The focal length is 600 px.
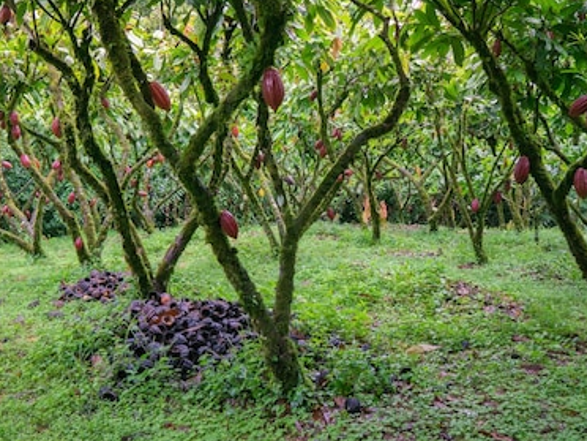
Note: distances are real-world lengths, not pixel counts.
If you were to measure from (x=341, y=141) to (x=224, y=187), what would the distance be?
2997 mm

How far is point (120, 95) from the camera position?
5971 millimetres

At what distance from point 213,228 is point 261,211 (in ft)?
9.38

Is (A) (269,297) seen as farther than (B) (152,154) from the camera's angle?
No

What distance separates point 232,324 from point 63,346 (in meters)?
0.89

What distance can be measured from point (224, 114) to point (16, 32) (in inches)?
130

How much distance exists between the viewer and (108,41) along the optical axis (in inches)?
95.6

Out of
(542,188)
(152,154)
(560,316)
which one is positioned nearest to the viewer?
(542,188)

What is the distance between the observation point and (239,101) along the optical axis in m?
2.17

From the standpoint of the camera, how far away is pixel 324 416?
2.38m

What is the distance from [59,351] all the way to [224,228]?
136 centimetres

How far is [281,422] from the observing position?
233 centimetres

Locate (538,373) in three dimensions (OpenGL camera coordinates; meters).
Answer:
(1.10, -0.68, -2.74)

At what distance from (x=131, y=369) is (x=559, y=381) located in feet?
6.28

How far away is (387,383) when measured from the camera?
261 centimetres

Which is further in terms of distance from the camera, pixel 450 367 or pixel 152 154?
pixel 152 154

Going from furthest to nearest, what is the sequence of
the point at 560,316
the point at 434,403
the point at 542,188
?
the point at 560,316, the point at 542,188, the point at 434,403

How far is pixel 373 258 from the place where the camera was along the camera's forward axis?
20.0 ft

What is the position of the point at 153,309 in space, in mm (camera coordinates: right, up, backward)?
(-806, -507, -3502)

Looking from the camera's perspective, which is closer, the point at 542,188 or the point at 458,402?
the point at 458,402

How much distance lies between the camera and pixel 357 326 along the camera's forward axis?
3379 millimetres

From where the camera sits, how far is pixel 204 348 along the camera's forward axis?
120 inches

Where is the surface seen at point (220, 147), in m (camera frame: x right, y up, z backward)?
(-0.34, 0.34, -2.81)
